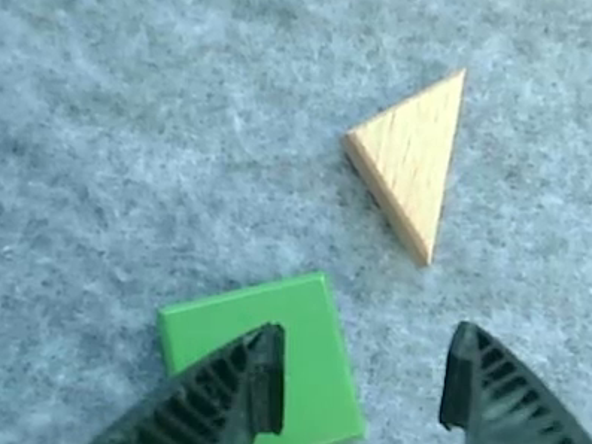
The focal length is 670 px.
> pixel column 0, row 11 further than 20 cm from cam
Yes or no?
no
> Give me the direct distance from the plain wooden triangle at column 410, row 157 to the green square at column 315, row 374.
around 5.2 cm
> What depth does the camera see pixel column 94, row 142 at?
around 14.7 cm
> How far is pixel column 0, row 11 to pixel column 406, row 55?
around 9.2 cm
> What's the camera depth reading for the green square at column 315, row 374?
around 13.7 cm
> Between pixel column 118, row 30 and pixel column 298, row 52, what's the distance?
around 4.1 cm
